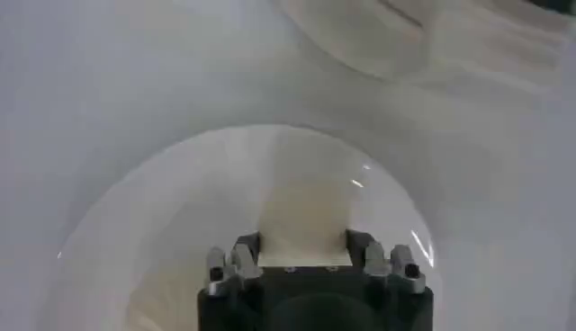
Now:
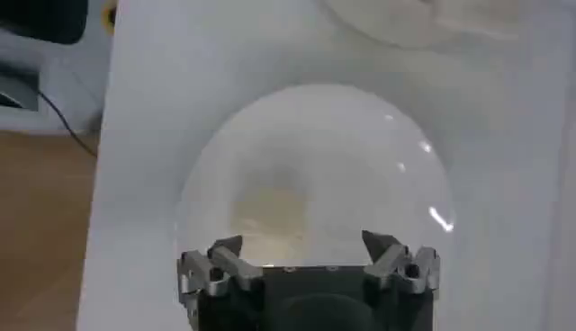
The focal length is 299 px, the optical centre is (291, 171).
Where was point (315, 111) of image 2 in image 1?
[265, 158]
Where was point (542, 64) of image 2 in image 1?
[561, 113]
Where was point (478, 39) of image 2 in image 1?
[485, 77]
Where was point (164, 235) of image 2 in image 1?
[37, 316]
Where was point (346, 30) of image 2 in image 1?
[319, 55]
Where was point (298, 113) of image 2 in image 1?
[241, 160]
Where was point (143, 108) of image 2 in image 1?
[24, 140]
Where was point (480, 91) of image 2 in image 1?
[484, 141]
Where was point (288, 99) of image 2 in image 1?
[228, 141]
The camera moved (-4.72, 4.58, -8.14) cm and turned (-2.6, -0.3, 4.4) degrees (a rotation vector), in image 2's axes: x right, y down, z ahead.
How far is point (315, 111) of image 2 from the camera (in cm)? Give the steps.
In image 1: (265, 158)
Lens distortion: small
Without the rotation = (265, 158) rotated by (2.6, 0.3, -4.4) degrees = (265, 146)
Parallax in x = 265 - 315 = -50 px
Pixels from centre = 265 - 291 = -26 px
Depth = (focal length * move right - pixels from centre * move ahead) / parallax = (299 * (-4.72) - (-26) * (-8.14)) / (-50) = (-1411.28 - 211.64) / (-50) = -1622.92 / (-50) = 32.5 cm
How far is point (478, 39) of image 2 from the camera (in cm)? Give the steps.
In image 1: (485, 77)
Lens distortion: small
Without the rotation = (485, 77) rotated by (2.6, 0.3, -4.4) degrees = (482, 46)
Parallax in y = 46 - 39 = 7 px, too small to triangulate
Depth: about 40.0 cm
